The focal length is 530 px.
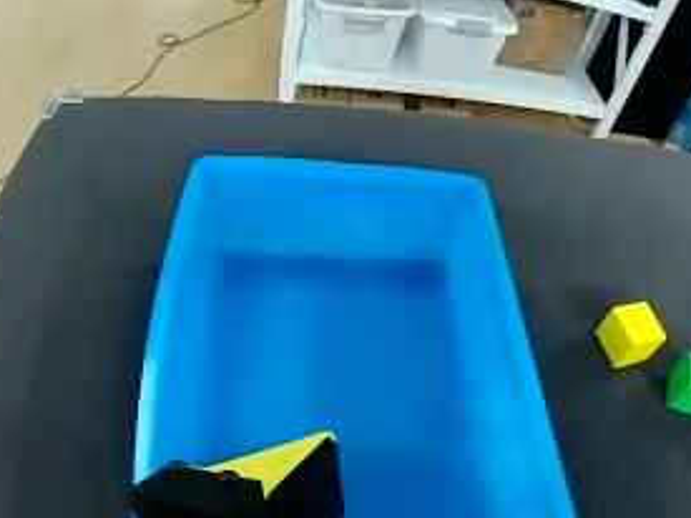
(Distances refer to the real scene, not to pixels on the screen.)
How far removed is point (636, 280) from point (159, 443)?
341 millimetres

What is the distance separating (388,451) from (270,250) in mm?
142

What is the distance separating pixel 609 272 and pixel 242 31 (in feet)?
6.332

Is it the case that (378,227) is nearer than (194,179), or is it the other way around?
(194,179)

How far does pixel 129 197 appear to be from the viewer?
0.359 meters

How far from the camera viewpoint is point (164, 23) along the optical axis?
1.946 m

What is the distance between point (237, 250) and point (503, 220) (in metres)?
0.194

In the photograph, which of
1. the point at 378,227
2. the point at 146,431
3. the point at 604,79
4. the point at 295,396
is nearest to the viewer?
the point at 146,431

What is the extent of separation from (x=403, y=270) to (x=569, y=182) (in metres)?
0.188

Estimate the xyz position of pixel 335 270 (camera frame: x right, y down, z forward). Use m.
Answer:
(-0.006, 0.007, 0.332)

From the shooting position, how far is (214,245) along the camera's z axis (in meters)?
0.324

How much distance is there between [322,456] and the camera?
110 millimetres

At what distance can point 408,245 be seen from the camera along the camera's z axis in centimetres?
33.1

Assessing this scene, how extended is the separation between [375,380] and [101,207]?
0.747 ft

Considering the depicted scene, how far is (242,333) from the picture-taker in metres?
0.299

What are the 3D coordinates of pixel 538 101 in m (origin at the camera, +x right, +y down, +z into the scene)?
(0.611, -0.520, 1.592)

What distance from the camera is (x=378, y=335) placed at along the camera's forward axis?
0.305 metres

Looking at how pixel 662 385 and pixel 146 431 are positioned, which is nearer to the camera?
pixel 146 431

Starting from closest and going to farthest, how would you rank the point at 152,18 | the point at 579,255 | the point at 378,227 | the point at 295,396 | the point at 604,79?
the point at 295,396 < the point at 378,227 < the point at 579,255 < the point at 604,79 < the point at 152,18

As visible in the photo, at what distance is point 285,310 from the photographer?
12.23 inches

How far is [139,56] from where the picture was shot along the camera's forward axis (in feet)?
5.859

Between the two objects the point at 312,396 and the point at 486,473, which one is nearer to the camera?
the point at 486,473

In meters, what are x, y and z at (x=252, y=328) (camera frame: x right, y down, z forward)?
(-0.055, 0.039, 0.301)
